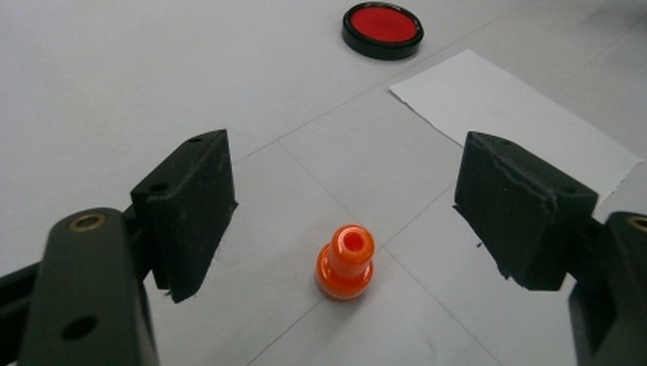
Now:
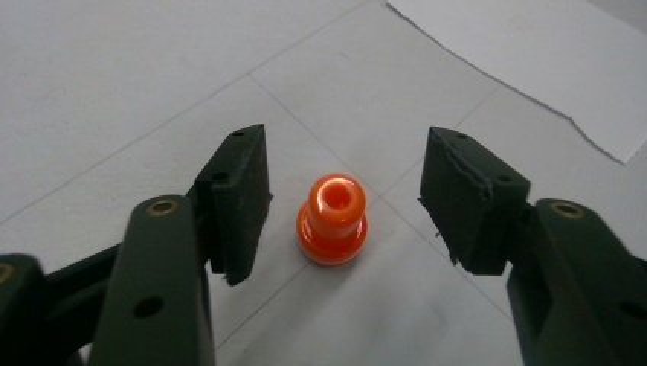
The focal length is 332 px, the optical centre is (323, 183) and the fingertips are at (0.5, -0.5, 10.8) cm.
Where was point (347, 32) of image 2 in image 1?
[357, 111]
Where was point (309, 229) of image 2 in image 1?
[327, 267]
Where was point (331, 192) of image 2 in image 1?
[348, 237]
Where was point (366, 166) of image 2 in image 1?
[373, 220]
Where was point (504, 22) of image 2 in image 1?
[483, 109]
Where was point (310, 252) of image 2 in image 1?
[326, 287]
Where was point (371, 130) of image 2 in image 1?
[376, 191]
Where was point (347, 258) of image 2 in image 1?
[356, 293]
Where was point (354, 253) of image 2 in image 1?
[362, 290]
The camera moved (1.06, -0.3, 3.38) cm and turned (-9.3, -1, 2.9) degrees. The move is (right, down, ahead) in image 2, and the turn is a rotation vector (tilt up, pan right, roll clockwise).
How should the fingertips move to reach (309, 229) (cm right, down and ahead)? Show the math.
In image 1: (327, 267)
Lens distortion: small
With the camera's turn undone = (327, 267) rotated by (9.3, 1, -2.9) degrees = (335, 211)
Disparity in x = 335 - 309 = 26 px
Pixels from centre = 335 - 323 = 12 px
Depth = (focal length * move right - pixels from centre * move ahead) / disparity = (332 * 1.06 - 12 * 3.38) / 26 = (351.92 - 40.56) / 26 = 311.36 / 26 = 12.0 cm
Right of the camera = (x - centre x) * depth / focal length = (309 - 323) * 12.0 / 332 = -0.5 cm
Down from the camera = (y - centre y) * depth / focal length = (229 - 183) * 12.0 / 332 = 1.7 cm
Offset = (right, down, depth) - fingertips = (-0.5, 1.7, 12.0) - (0.5, -0.5, 10.8) = (-1.0, 2.2, 1.2) cm
Would closing now pinch that exact spot? no
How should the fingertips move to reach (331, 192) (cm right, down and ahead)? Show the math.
In image 1: (348, 237)
Lens distortion: small
With the camera's turn undone = (348, 237) rotated by (9.3, 1, -2.9) degrees = (355, 181)
Disparity in x = 355 - 331 = 24 px
Pixels from centre = 355 - 323 = 32 px
Depth = (focal length * move right - pixels from centre * move ahead) / disparity = (332 * 1.06 - 32 * 3.38) / 24 = (351.92 - 108.16) / 24 = 243.76 / 24 = 10.2 cm
Right of the camera = (x - centre x) * depth / focal length = (331 - 323) * 10.2 / 332 = 0.2 cm
Down from the camera = (y - centre y) * depth / focal length = (192 - 183) * 10.2 / 332 = 0.3 cm
Offset = (right, down, depth) - fingertips = (0.2, 0.3, 10.2) - (0.5, -0.5, 10.8) = (-0.3, 0.8, -0.6) cm
Would closing now pinch that exact spot? yes
